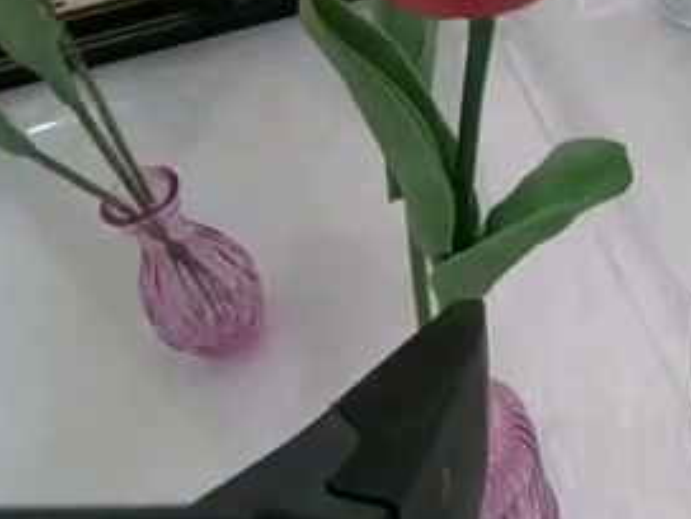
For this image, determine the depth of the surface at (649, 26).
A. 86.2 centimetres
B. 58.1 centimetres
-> B.
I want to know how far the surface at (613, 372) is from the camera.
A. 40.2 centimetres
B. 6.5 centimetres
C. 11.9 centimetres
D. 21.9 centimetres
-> A.
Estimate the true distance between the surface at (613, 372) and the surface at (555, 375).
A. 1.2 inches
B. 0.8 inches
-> A.
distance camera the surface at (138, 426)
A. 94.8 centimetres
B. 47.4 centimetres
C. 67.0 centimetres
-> B.
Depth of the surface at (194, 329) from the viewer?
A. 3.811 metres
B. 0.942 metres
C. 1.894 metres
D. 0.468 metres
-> D.
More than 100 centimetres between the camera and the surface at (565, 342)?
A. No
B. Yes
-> A.
